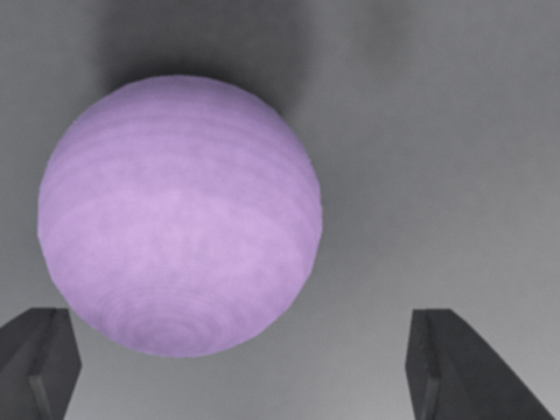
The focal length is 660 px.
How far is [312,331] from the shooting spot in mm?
230

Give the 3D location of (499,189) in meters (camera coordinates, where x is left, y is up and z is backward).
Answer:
(-0.057, 0.005, -0.171)

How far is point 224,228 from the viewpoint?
0.358ft

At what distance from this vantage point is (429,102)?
0.149 metres

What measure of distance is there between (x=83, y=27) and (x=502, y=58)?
3.44 inches

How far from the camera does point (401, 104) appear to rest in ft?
0.489

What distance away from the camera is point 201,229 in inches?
4.25

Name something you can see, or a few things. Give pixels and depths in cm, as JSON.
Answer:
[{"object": "ball", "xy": [180, 216], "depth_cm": 10.7}]

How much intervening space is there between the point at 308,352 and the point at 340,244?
6.7 centimetres

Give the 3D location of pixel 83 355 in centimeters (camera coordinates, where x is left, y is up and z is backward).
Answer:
(7.3, -5.4, -24.5)

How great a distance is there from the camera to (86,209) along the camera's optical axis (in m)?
0.110

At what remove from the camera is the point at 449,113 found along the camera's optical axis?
151 millimetres

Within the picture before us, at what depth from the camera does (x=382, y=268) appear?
200 millimetres
